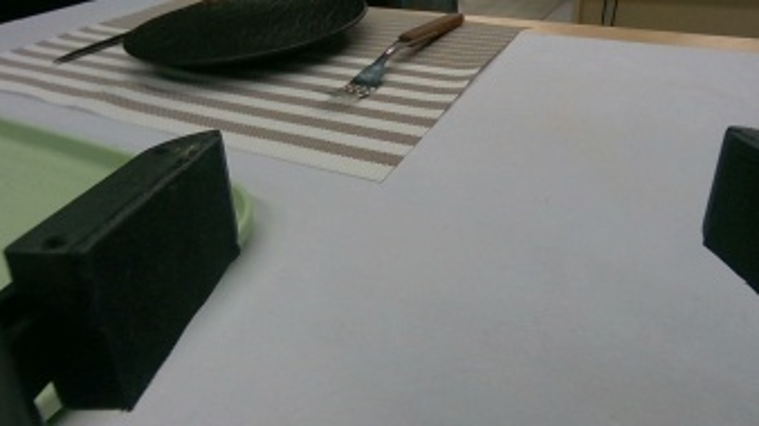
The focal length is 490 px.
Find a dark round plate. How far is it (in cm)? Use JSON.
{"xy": [245, 25], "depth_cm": 46.6}
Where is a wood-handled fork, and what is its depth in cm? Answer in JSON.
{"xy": [430, 28], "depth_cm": 41.9}
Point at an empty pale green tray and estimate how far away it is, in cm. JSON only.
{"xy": [5, 191], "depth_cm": 25.5}
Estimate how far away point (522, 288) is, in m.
0.185
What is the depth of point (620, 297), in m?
0.178
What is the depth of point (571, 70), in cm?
35.8
